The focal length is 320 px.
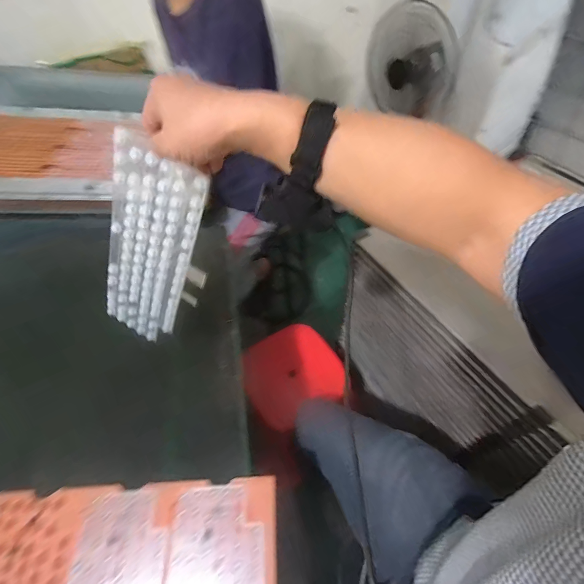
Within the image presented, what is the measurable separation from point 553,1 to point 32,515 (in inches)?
68.49

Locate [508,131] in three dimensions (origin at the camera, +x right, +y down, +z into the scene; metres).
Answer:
(0.862, -0.641, 1.261)

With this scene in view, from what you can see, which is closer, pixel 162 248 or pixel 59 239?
pixel 162 248

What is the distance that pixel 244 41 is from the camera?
2.307ft

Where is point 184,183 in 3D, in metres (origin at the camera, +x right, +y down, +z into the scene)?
(-0.113, -0.114, 0.333)

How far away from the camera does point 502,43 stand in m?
1.12

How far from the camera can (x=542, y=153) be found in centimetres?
82.9

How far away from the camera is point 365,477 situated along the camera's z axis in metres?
0.52

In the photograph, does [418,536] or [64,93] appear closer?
[418,536]

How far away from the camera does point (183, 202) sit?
34.4 centimetres

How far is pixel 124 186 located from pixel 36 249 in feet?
2.28

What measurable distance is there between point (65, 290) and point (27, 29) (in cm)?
127.7

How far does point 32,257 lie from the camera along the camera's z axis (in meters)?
0.84

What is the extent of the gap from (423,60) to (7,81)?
1.47 m

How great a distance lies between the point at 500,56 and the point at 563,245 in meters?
1.39

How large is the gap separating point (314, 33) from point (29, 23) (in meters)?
1.19

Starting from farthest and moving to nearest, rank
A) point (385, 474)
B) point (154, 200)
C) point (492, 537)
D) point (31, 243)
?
point (31, 243) > point (385, 474) > point (154, 200) > point (492, 537)

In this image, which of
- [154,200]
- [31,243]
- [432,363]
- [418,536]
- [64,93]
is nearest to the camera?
[154,200]

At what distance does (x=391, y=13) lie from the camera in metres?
1.05

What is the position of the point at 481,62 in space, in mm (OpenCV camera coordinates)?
(713, -864, 1192)

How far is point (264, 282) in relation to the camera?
51.84 inches

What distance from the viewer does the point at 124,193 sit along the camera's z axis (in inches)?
14.33

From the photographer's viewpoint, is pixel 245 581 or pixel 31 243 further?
pixel 31 243
